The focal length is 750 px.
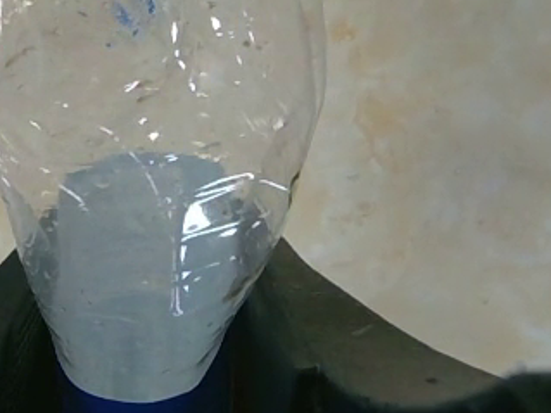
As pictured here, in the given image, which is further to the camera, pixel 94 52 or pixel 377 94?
pixel 377 94

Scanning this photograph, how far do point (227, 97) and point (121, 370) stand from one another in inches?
1.43

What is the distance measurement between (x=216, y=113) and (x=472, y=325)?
9.71 inches

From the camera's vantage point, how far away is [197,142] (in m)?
0.088

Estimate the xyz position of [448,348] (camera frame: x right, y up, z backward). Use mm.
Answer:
(66, -55, -318)

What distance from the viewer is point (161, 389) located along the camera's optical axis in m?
0.097

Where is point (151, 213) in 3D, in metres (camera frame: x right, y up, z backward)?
(-0.015, -0.001, -0.088)

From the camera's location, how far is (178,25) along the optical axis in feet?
0.283

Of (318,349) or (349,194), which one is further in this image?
(349,194)

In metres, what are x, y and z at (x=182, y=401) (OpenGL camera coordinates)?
(-0.012, -0.025, -0.099)

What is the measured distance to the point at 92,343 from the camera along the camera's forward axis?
3.64 inches

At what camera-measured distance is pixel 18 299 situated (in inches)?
3.69

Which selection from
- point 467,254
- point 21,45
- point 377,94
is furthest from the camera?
point 377,94

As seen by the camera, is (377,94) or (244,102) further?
(377,94)

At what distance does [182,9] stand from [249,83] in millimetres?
12

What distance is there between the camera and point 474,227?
1.047ft

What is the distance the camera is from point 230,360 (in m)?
0.107

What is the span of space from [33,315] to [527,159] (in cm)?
25.6

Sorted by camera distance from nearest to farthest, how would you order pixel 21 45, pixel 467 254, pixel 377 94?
pixel 21 45 → pixel 467 254 → pixel 377 94

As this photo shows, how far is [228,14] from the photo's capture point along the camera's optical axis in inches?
3.48

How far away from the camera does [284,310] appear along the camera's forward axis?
9.7cm

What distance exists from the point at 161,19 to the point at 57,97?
15 mm

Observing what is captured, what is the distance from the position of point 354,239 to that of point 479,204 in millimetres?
55
